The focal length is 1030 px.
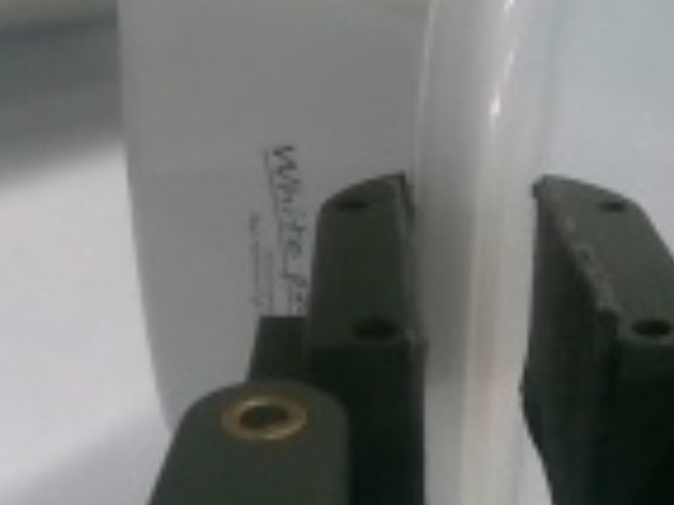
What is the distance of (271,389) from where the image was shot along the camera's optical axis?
0.262 ft

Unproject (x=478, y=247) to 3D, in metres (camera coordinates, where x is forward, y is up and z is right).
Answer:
(0.114, 0.000, 0.016)

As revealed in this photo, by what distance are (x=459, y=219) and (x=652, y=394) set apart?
0.04 metres

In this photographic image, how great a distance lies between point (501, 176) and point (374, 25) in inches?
1.26

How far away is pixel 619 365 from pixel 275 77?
0.273 ft

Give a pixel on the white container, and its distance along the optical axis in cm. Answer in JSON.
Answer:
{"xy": [516, 153], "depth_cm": 11.3}

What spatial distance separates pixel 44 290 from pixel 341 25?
165 mm

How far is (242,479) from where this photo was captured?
2.73 inches

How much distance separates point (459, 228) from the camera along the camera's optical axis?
11.3 cm

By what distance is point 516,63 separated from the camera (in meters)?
0.11

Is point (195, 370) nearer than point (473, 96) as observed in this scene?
No

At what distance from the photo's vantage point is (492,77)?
0.355 feet

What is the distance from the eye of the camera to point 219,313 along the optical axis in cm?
17.0

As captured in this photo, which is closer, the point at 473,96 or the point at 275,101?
the point at 473,96

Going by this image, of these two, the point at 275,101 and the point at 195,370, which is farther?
the point at 195,370

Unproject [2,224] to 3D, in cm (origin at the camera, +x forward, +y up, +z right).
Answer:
(28.2, 0.7, -8.9)

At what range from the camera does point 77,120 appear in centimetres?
31.4

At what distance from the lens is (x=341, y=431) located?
0.07 m
